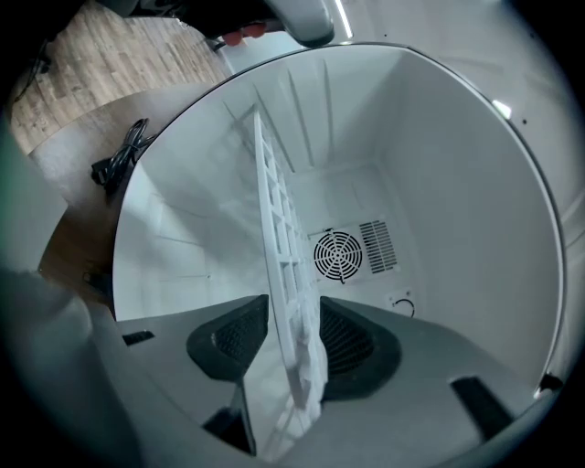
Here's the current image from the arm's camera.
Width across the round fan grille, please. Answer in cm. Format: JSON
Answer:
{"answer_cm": 8.3}
